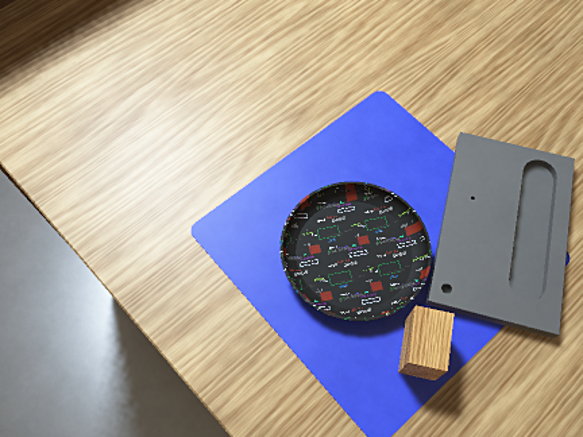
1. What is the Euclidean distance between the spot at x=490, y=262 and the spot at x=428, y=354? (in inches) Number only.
6
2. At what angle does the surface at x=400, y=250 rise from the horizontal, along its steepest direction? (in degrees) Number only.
0
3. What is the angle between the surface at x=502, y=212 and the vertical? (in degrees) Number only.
90
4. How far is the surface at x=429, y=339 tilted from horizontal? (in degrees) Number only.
0
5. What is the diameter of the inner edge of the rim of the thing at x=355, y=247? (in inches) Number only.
6
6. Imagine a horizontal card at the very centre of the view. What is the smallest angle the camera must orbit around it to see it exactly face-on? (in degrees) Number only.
26
